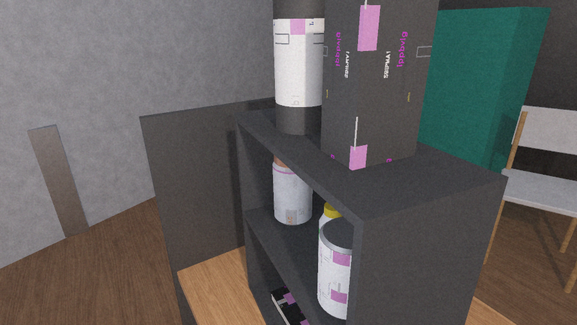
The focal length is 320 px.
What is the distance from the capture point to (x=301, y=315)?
61.6 centimetres

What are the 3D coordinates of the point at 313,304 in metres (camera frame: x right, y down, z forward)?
(0.033, 0.189, 0.421)

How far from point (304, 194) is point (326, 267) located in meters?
0.194

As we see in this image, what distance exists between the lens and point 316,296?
1.423 ft

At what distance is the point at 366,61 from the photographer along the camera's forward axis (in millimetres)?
295

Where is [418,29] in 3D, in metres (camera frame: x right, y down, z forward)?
(0.127, -0.130, 0.308)

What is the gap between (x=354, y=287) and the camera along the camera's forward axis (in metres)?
0.283

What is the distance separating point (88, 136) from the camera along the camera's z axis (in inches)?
82.46

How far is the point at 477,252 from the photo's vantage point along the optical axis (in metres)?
0.348

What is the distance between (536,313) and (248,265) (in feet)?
5.292

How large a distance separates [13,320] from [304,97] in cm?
194.0

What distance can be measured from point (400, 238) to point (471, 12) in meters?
2.287

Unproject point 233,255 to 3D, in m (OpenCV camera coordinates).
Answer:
(-0.144, 0.243, 0.825)

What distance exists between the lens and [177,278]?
2.565 feet

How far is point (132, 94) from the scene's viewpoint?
2.273 m

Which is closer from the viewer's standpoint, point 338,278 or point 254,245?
point 338,278

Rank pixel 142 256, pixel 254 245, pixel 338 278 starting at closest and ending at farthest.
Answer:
pixel 338 278 → pixel 254 245 → pixel 142 256

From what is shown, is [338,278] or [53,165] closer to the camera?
[338,278]

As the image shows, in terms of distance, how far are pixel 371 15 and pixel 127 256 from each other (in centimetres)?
209.9

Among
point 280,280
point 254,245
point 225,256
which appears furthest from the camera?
point 225,256

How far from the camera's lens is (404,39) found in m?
0.305

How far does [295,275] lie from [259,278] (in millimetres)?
275
